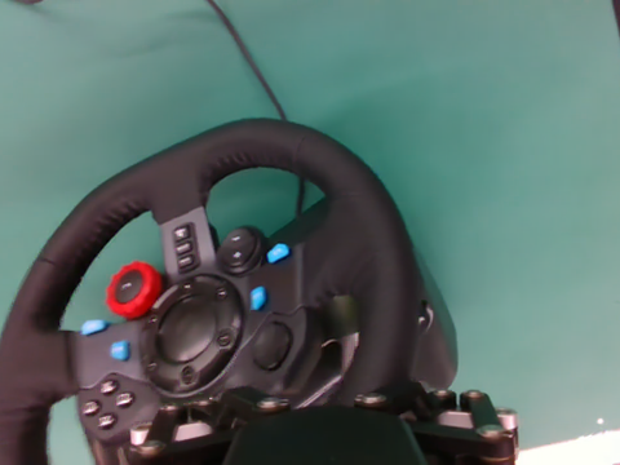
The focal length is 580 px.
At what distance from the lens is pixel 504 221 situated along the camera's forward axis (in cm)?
48.6

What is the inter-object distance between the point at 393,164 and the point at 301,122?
8.3cm

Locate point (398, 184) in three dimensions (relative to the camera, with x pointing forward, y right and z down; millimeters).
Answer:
(482, 73, -40)

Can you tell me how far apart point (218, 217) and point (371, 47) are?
0.185 meters

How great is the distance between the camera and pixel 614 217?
1.581ft

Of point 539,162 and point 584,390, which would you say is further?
point 584,390

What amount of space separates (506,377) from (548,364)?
3.8cm

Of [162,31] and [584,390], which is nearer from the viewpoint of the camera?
[162,31]

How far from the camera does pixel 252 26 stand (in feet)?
1.512

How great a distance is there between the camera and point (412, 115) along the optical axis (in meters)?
0.471

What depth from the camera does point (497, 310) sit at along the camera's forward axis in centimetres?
50.1

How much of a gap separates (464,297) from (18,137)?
0.391 m

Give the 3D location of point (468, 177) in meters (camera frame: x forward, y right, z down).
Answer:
(0.479, 0.131, -0.045)

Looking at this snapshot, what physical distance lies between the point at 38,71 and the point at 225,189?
0.560 ft

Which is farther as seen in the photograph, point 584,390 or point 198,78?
point 584,390

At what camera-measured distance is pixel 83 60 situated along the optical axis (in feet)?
1.534

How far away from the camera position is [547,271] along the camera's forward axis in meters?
0.493

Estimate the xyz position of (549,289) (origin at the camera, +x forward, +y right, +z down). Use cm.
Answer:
(49.6, 20.6, 4.9)

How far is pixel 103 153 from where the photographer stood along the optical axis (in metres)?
0.481

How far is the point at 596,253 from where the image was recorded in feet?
1.603
